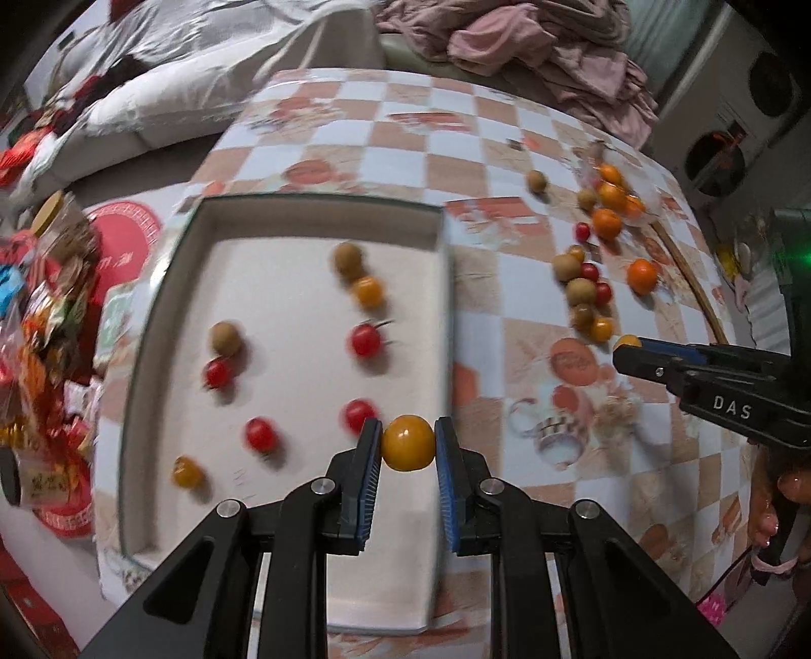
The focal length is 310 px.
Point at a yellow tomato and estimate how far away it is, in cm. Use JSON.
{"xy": [408, 442], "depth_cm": 10.9}
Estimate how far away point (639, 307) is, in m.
0.261
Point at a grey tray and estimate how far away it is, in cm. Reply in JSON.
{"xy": [436, 223], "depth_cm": 23.1}
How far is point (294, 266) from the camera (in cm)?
22.2
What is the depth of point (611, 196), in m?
0.276
